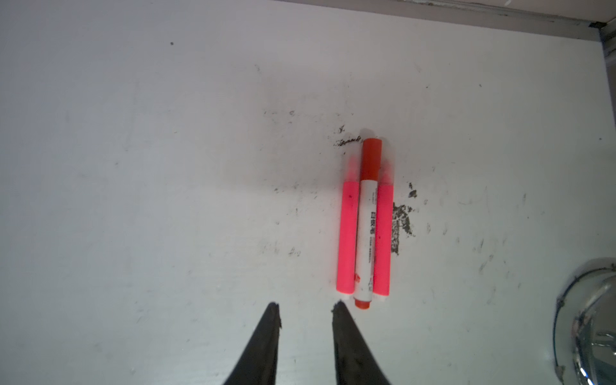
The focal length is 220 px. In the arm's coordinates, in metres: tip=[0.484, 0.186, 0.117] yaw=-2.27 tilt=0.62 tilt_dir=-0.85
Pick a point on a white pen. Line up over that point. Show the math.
White pen: pixel (366, 233)
Going straight down, the gripper lands at: (292, 265)
Error right in the image ≈ 0.065 m
Error up in the image ≈ 0.027 m
Image right, in the arm's axes = (cos(yaw), sin(yaw)) = (cos(-2.27), sin(-2.27)) = (-0.644, -0.765)
Image up, in the arm's axes = (-sin(yaw), cos(yaw)) = (0.765, -0.644)
Move = error right · image right + error up · image up = 0.065 · (-0.644, -0.765) + 0.027 · (0.765, -0.644) = (-0.021, -0.067) m
Goal = tip + move = (0.484, 0.186) + (-0.021, -0.067) = (0.463, 0.119) m
Length of the move = √((-0.021)² + (-0.067)²) = 0.070 m
Lined up before the move (within 0.02 m)? 0.070 ≥ 0.02, so no
